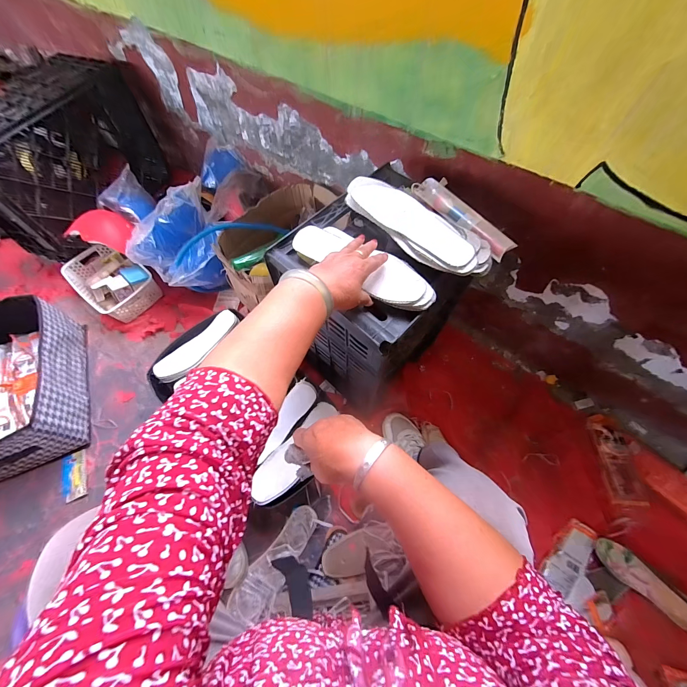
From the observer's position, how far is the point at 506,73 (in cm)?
47.3

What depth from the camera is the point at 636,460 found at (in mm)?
778

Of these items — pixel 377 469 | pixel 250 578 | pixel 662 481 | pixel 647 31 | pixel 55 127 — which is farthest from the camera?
pixel 55 127

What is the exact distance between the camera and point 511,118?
0.514 metres

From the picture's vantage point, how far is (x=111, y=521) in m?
0.172

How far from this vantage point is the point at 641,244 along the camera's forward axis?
0.522 metres

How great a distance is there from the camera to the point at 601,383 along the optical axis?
808 millimetres

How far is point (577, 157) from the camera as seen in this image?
1.629ft

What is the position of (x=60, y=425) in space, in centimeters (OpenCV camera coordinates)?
(-70.9, 20.6, 73.1)

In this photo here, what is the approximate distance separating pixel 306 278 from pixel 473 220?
13.38 inches

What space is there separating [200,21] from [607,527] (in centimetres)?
162.7

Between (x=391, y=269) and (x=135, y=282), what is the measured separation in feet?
3.054

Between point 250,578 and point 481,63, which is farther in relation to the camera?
point 250,578

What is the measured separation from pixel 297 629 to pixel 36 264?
1.528 m

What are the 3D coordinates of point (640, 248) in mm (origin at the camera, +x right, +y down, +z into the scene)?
(537, -172, 529)

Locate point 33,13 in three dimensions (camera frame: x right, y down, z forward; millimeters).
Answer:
(-1274, -1358, 1201)

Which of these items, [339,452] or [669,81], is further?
[669,81]

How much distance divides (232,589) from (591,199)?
1088 mm

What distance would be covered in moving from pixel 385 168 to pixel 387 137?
0.441 ft

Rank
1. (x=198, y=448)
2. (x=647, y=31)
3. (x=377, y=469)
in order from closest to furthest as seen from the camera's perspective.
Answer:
(x=198, y=448) < (x=377, y=469) < (x=647, y=31)

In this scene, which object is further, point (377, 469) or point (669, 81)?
point (669, 81)

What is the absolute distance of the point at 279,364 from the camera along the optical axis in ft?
0.956

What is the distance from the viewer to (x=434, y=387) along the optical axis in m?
0.887
